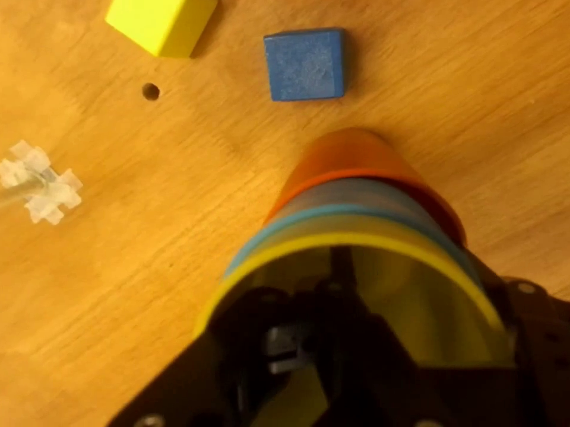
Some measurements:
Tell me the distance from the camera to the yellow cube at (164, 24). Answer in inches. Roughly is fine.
8 inches
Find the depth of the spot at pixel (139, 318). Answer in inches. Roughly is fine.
12 inches
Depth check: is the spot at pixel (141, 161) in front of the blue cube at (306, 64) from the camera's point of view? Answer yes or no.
no
